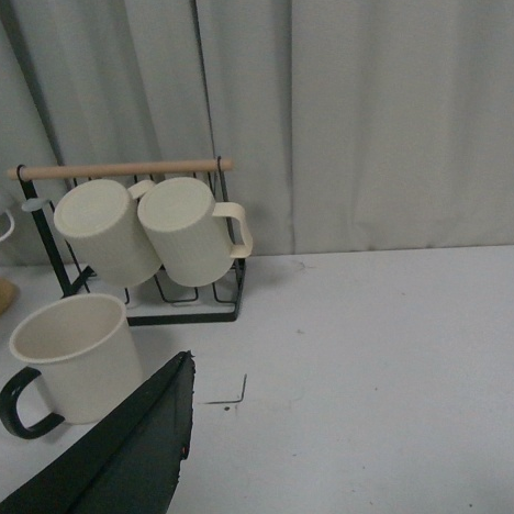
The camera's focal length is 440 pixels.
- In the wrist camera image, does the gripper need to move up or down to point straight at the cup near (80, 382)?
- Down
- Ignoring left-right and up-down, how far ahead of the fingers along the tool axis is the cup near (80, 382)?
- 18.5 cm
- My fingers vs the cup near (80, 382): how far apart, left to right?
- Left by 20.8 cm
